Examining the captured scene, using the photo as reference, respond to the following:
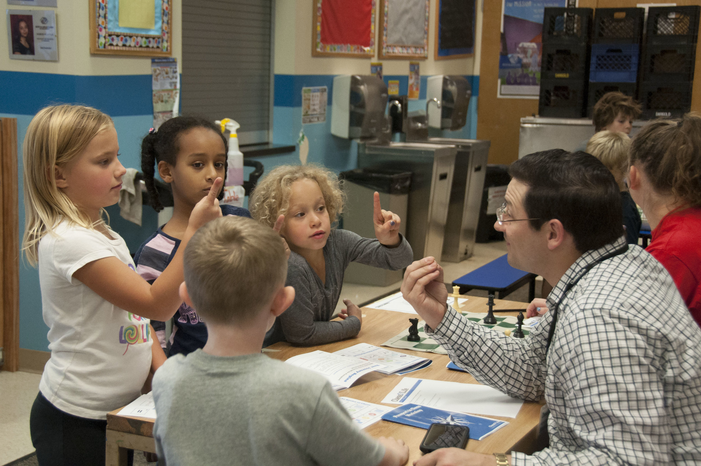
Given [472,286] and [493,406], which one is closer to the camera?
[493,406]

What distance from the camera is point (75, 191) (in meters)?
1.71

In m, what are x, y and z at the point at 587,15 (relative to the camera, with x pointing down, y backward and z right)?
(-1.90, -6.05, 2.07)

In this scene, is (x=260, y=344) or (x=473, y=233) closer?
(x=260, y=344)

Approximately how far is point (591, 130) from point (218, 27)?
332cm

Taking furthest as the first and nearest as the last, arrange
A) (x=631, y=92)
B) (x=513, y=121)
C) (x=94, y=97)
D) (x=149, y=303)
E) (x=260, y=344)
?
(x=513, y=121)
(x=631, y=92)
(x=94, y=97)
(x=149, y=303)
(x=260, y=344)

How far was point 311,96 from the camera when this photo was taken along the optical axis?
17.4 ft

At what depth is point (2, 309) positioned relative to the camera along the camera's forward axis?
11.9 ft

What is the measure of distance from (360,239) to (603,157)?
1.62 metres

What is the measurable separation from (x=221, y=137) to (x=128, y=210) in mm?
1477

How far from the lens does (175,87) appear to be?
394 cm

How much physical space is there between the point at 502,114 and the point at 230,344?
7099 millimetres

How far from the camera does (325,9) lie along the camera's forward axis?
17.4 feet

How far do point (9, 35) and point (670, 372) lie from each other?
3.41 meters

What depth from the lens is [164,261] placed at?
6.93 ft

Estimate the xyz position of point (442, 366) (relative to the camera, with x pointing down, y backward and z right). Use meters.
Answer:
(0.38, -1.98, 0.26)

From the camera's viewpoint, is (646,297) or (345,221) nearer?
(646,297)

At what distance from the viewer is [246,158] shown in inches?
183

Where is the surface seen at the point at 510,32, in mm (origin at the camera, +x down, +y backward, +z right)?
(-2213, -7625, 1763)

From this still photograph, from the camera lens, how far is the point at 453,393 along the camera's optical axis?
5.78ft

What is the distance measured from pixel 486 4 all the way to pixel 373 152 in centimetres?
291

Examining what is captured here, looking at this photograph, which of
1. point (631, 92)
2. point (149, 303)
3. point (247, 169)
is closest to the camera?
point (149, 303)

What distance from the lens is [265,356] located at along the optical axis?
44.6 inches
